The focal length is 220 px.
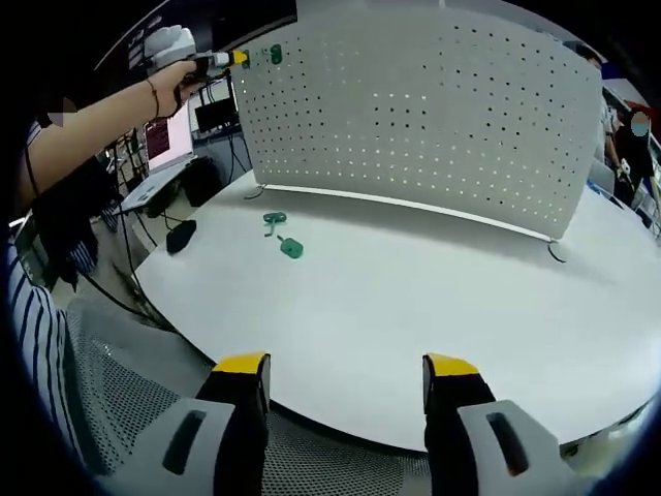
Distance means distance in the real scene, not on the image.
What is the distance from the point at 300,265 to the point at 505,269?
1.013ft

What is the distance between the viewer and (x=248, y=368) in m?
0.086

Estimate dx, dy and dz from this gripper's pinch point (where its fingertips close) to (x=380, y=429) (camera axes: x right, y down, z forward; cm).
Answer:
(2.2, 10.4, 2.1)

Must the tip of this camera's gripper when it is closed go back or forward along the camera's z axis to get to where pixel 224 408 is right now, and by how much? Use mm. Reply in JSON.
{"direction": "back", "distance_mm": 73}

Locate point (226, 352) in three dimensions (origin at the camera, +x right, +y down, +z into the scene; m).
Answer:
(-0.139, 0.118, 0.214)

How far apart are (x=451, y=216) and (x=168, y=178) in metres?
0.745

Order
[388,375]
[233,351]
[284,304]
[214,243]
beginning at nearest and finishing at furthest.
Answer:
[388,375], [233,351], [284,304], [214,243]

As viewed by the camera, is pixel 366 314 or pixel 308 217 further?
pixel 308 217

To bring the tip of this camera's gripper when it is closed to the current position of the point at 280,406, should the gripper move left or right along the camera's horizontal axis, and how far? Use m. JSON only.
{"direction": "left", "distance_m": 0.075}

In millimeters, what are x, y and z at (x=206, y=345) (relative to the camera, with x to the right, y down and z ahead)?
(-175, 117, 219)

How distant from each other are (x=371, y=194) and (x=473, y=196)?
0.642 feet

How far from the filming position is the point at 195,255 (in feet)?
1.154

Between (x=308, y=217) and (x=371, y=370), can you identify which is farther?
(x=308, y=217)

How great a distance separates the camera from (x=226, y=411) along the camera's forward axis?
0.053 m

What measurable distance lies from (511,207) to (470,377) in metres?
0.361

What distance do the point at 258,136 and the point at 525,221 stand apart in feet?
1.899

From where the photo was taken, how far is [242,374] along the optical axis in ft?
0.264

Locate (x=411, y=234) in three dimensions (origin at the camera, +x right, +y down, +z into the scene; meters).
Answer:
(0.108, -0.031, 0.335)

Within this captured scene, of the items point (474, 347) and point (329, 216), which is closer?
point (474, 347)

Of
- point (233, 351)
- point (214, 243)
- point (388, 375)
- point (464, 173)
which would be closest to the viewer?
point (388, 375)

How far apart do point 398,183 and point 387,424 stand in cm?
36.5

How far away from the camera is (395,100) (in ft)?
0.895

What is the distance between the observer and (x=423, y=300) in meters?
0.247

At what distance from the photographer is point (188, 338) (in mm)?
225

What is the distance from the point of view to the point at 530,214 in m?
0.285

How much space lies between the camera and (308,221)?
0.387 m

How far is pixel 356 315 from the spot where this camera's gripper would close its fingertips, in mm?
116
